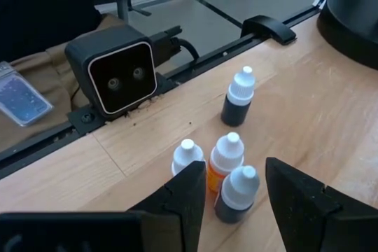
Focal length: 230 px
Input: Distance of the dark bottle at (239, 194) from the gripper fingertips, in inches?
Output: Roughly 0.5 inches
